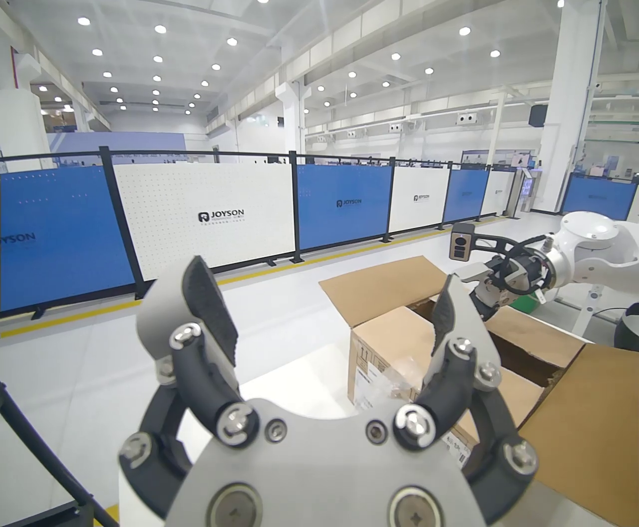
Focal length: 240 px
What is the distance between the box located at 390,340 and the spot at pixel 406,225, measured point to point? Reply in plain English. As the crow flies, the box located at 390,340 to the spot at pixel 406,225 is 3.56 m.
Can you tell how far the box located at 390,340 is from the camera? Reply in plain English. In this image, the depth of the box located at 390,340 is roughly 0.37 m.
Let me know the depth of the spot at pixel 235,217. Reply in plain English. The camera is separated from the spot at pixel 235,217 by 2.28 m.
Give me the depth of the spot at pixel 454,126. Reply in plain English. Seen from the camera, the spot at pixel 454,126 lies at a depth of 7.52 m.
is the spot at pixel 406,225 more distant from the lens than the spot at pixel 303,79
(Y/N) N
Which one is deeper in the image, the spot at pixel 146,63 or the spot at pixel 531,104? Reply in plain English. In this photo, of the spot at pixel 531,104 and the spot at pixel 146,63, the more distant one is the spot at pixel 146,63.
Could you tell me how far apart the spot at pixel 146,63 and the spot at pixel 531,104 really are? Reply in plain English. The spot at pixel 146,63 and the spot at pixel 531,104 sit about 12.14 m from each other.
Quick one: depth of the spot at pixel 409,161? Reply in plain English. The spot at pixel 409,161 lies at roughly 3.34 m from the camera.
